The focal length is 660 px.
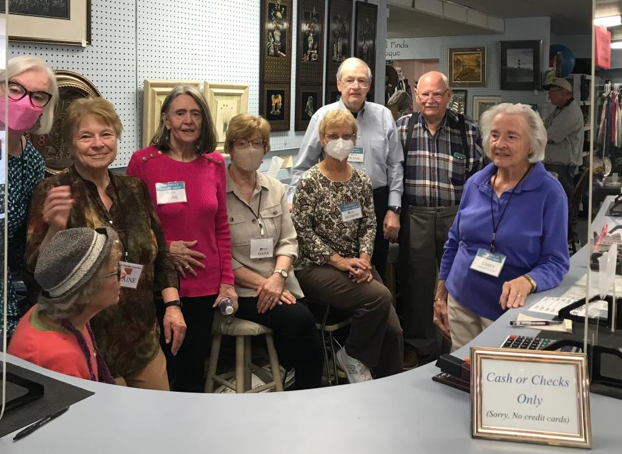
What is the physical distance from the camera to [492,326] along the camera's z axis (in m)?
2.28

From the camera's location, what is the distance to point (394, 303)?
4.74 metres

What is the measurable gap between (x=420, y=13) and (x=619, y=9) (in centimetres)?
777

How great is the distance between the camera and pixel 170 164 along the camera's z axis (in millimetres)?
2975

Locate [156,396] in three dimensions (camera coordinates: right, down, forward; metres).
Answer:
(-0.40, 0.44, 1.71)

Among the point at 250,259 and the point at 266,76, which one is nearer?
the point at 250,259

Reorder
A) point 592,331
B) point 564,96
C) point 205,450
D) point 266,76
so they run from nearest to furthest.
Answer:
point 205,450 → point 592,331 → point 266,76 → point 564,96

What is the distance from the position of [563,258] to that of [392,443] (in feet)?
4.83

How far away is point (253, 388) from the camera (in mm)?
3283

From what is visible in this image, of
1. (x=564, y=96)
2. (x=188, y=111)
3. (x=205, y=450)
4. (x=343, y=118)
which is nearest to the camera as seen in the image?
(x=205, y=450)

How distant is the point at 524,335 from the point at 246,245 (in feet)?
4.98

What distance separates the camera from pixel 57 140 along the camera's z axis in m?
2.88

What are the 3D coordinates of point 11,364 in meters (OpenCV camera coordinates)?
(-0.84, 0.39, 1.85)

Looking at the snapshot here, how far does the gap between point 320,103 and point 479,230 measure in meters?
2.73

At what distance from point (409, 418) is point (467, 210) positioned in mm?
1381

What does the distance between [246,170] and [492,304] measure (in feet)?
4.44

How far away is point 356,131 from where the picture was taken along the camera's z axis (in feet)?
12.4

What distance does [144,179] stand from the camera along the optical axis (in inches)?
115

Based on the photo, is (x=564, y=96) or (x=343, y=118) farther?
(x=564, y=96)

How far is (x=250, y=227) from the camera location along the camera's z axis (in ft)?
10.6

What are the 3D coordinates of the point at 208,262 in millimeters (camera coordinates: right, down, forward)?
(-470, 163, 3000)

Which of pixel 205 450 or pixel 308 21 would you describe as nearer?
pixel 205 450

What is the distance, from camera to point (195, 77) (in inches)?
151
